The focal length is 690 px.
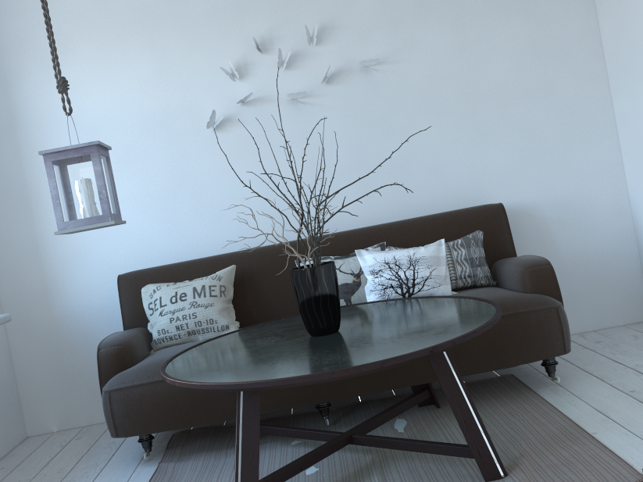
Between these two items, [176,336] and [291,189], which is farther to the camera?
[291,189]

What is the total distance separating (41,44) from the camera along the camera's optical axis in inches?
152

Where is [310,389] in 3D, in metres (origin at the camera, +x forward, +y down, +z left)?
(3.01, 0.64, 0.05)

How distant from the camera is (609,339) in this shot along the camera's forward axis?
3.79 meters

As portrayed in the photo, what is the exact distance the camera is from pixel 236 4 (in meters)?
3.90

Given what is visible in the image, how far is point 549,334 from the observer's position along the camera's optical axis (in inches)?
121

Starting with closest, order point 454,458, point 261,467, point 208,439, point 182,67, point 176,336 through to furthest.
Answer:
1. point 454,458
2. point 261,467
3. point 208,439
4. point 176,336
5. point 182,67

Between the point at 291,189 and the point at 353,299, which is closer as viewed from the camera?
the point at 353,299

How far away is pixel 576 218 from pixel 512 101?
77cm

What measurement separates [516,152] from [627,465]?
2.15 metres

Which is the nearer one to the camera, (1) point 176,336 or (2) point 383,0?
(1) point 176,336

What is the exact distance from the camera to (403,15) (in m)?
3.94

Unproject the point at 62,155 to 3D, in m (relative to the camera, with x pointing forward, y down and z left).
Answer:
(2.55, -0.32, 0.97)

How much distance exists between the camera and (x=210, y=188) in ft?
12.9

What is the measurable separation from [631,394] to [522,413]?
45 cm

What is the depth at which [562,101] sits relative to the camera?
3990 mm

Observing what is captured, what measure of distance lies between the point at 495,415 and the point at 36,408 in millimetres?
2599

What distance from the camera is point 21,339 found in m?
3.93

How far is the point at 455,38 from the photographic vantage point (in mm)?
3955

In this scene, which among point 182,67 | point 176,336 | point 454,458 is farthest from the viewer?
point 182,67

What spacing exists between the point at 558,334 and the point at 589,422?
501 mm

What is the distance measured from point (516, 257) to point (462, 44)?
1.27 metres

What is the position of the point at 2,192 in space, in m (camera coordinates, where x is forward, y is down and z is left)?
(3.90, -0.28, 1.83)
